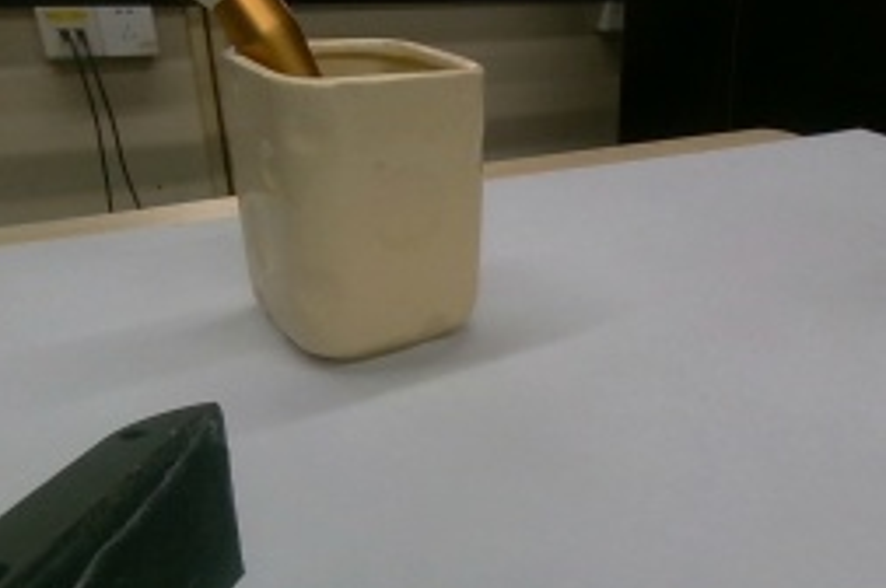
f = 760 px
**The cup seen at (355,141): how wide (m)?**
To fit around the cup seen at (355,141), the fingers should spread 0.095 m.

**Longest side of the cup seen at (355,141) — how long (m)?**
The actual length of the cup seen at (355,141) is close to 0.135 m.

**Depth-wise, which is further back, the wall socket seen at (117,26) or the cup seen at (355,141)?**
Looking at the wall socket seen at (117,26) and the cup seen at (355,141), the one further back is the wall socket.

